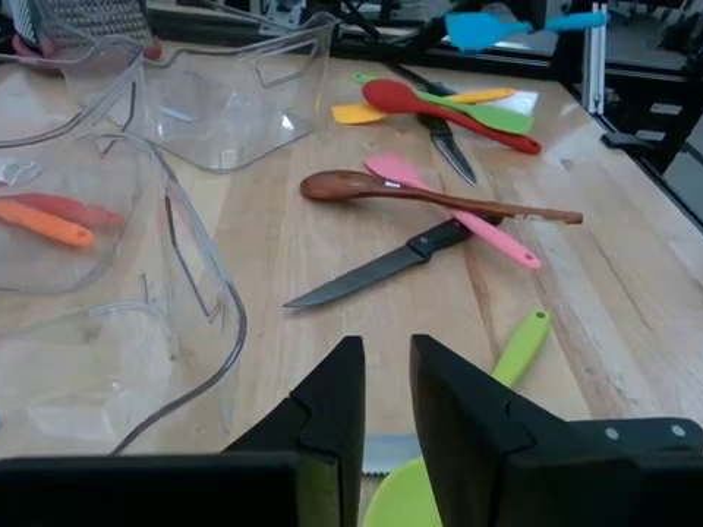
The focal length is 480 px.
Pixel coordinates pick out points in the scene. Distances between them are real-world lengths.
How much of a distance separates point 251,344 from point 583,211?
326 mm

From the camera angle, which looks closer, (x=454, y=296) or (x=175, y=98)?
(x=454, y=296)

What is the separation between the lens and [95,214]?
1.127 feet

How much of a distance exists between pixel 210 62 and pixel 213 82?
1.6cm

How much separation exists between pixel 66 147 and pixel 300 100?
0.703ft

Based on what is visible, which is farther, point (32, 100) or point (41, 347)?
point (32, 100)

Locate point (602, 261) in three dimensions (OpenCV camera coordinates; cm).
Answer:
(19.9, -0.2, 37.9)

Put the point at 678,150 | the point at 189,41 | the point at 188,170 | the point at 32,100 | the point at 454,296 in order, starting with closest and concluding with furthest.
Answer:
the point at 454,296, the point at 188,170, the point at 32,100, the point at 189,41, the point at 678,150

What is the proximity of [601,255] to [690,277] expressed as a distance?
0.225 feet

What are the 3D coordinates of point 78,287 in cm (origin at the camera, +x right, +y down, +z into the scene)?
(-17.2, 1.5, 29.2)

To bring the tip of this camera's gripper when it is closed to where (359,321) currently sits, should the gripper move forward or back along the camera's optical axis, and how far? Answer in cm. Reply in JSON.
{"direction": "forward", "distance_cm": 19.0}

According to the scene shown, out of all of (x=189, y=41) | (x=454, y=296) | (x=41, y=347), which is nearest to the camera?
(x=41, y=347)

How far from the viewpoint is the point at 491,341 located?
30.0 centimetres

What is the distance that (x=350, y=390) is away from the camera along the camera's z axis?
77 millimetres

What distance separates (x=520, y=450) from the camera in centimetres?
5.9

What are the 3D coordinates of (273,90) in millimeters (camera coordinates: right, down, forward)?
(-67, -147, 400)

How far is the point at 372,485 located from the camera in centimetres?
22.1

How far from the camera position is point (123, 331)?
0.271 metres

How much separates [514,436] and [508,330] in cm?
26.1

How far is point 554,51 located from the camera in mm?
703

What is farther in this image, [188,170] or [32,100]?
[32,100]

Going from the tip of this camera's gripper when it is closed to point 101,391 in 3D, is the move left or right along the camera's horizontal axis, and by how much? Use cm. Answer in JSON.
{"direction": "left", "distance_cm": 13.7}

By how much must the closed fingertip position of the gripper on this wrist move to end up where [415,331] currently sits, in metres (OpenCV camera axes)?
(0.032, 0.023, 0.189)

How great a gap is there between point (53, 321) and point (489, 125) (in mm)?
436

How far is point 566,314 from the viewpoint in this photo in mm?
327

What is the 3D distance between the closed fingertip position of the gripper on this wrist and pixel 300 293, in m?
0.208

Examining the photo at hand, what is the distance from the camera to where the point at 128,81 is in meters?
0.299
